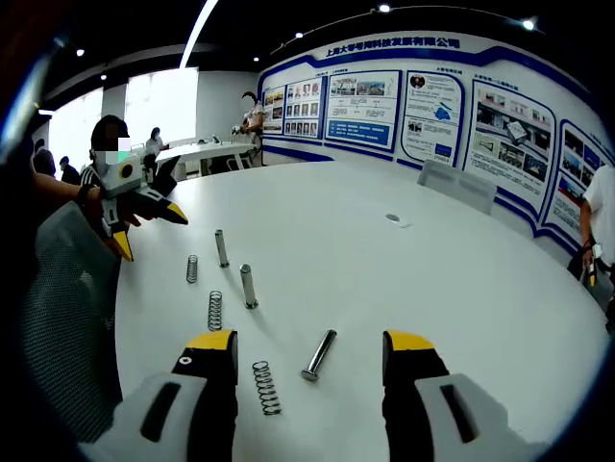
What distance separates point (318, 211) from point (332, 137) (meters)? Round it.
roughly 2.61 meters
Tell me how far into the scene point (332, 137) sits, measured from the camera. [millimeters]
roughly 2672 millimeters
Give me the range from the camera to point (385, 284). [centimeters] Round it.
roughly 27 centimeters
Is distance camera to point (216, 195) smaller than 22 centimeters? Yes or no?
no
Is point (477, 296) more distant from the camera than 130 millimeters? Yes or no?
yes
